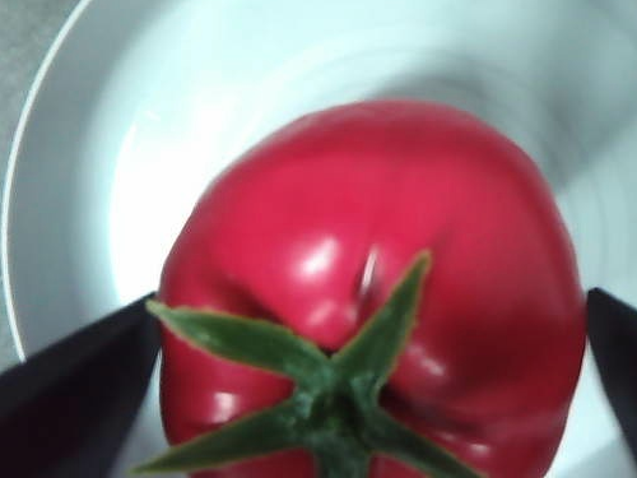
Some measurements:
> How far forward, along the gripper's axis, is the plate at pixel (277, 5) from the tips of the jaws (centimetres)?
Roughly 4.1 centimetres ahead of the tips.
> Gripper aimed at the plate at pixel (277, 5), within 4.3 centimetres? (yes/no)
no
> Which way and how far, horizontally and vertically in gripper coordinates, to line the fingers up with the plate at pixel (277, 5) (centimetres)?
It's 2.5 centimetres left and 5.9 centimetres up in the gripper's frame.
